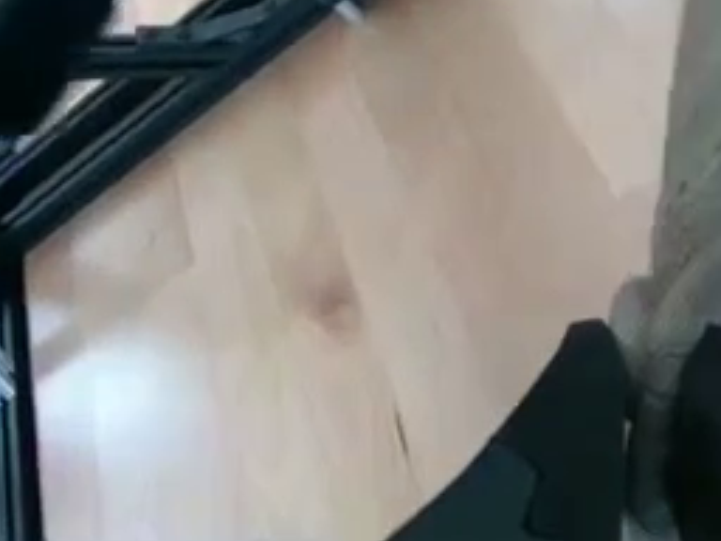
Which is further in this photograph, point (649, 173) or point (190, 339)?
point (190, 339)

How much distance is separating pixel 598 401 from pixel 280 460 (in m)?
0.411

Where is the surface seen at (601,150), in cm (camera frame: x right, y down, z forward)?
(11.5, -5.8, 42.8)

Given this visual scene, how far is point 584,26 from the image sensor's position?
0.464m

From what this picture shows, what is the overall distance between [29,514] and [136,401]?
93 mm

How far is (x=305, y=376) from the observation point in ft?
1.618

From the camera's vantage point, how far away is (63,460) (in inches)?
23.25

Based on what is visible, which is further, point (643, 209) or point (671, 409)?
point (643, 209)

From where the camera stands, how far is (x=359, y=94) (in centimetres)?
55.3

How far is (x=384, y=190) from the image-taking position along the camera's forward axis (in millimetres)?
509

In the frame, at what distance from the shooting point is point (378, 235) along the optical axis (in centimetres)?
49.8

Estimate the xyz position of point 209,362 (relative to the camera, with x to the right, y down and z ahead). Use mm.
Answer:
(-80, 50, 543)

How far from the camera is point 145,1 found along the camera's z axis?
2.405 feet

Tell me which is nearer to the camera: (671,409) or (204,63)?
(671,409)

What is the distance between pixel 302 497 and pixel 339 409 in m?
0.045

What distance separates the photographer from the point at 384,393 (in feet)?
1.498

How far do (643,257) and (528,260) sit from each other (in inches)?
2.36

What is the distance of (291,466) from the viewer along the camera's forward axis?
0.476 meters

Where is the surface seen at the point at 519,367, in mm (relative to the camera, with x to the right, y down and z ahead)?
(72, 44, 412)

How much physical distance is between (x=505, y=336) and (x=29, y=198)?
41.3 cm

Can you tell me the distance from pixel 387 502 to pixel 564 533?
0.379 metres

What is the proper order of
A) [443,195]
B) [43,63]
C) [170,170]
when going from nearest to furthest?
[43,63]
[443,195]
[170,170]

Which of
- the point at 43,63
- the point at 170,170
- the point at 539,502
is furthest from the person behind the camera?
the point at 170,170
